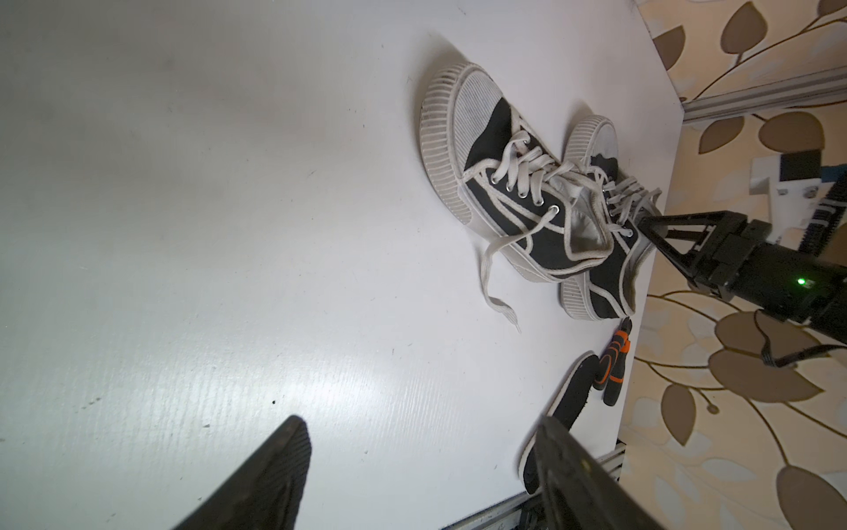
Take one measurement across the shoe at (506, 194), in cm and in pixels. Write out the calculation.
Real size ≈ 20.9 cm
Edges: (428, 87), (567, 277)
Size in pixels = √((567 − 428)² + (277 − 87)²) = 235 px
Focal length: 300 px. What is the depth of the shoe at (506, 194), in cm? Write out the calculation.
Depth = focal length × real size ÷ size in pixels = 300 × 20.9 ÷ 235 = 26.7 cm
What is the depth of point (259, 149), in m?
0.178
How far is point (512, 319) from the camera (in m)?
0.352
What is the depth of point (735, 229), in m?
0.318
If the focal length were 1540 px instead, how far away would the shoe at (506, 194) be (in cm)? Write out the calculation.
Depth = focal length × real size ÷ size in pixels = 1540 × 20.9 ÷ 235 = 137.0 cm
